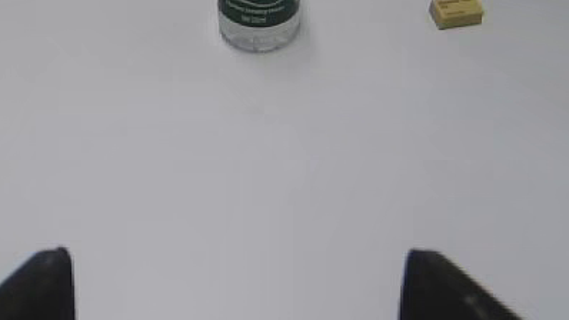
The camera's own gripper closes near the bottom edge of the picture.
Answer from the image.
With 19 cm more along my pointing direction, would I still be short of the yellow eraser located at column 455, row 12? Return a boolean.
True

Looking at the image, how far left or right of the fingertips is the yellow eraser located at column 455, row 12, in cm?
15.9 cm to the right

